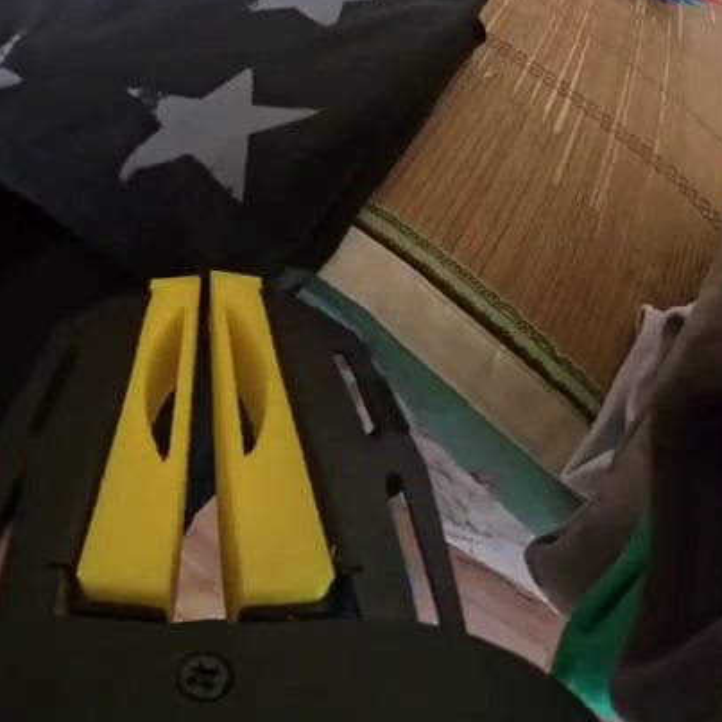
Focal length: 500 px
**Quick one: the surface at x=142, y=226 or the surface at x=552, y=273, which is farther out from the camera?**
the surface at x=552, y=273

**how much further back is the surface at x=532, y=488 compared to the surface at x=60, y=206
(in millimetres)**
81 mm

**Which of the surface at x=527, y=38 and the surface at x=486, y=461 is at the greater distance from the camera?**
the surface at x=527, y=38

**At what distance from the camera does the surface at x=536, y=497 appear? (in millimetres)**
270 mm

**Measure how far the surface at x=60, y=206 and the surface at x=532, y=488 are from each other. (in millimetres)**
273 mm

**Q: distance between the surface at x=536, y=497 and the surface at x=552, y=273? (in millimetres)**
117 mm

